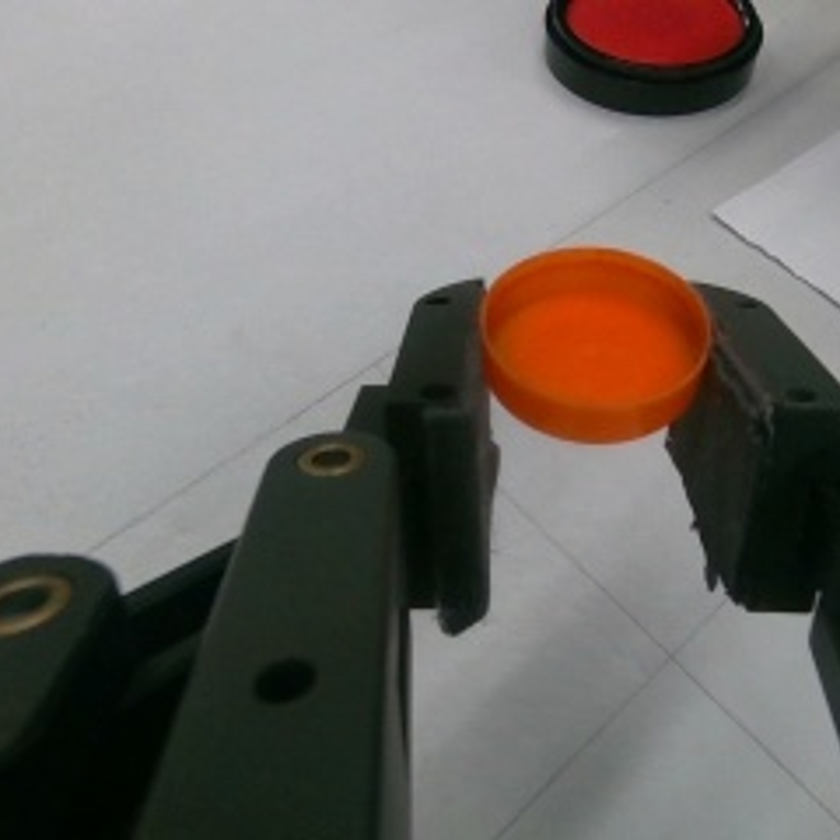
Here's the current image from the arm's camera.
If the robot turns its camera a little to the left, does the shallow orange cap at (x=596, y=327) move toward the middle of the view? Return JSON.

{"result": "no"}

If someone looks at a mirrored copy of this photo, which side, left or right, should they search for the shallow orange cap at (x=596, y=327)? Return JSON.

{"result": "left"}

